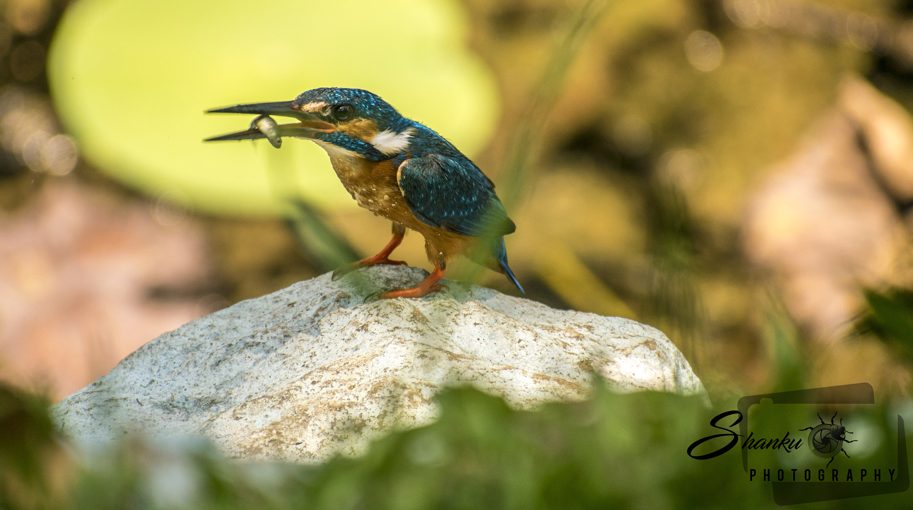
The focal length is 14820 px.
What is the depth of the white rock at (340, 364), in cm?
636.2
